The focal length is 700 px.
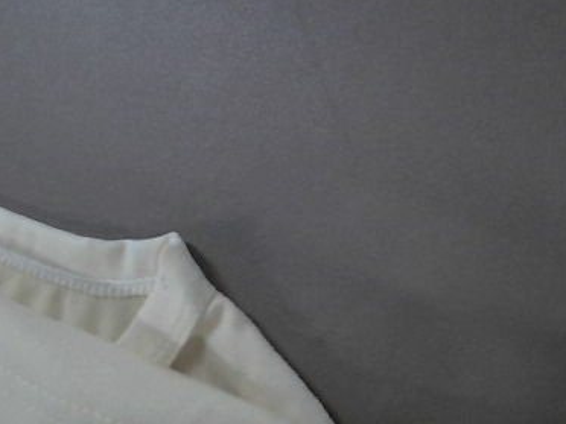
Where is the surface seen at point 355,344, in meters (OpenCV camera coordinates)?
(0.018, 0.033, 0.176)

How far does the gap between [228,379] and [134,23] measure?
11.1 centimetres

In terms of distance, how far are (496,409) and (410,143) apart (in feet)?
0.225

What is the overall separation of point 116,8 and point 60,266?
0.266 feet

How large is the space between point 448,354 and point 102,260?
10.1cm

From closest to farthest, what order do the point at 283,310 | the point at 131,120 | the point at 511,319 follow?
the point at 511,319 → the point at 283,310 → the point at 131,120

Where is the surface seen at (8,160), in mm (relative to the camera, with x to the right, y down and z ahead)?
(-87, -16, 226)

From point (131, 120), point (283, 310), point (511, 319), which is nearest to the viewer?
point (511, 319)

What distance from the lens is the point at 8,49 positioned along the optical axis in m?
0.233

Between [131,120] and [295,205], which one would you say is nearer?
[295,205]

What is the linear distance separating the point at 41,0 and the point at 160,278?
0.345 ft

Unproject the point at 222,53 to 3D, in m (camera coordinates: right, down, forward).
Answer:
(-0.017, -0.045, 0.204)

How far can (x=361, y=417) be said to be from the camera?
0.564 feet

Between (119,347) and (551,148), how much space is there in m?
0.124

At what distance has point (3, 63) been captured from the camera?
233 mm

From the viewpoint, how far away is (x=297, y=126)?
0.631 feet

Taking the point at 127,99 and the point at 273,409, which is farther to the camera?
the point at 127,99

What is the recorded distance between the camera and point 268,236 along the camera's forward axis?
189mm

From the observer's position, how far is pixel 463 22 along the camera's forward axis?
18.1cm

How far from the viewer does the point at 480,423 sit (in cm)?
16.2

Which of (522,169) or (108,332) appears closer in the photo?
(522,169)

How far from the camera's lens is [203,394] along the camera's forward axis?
175 mm

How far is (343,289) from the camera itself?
0.180 m
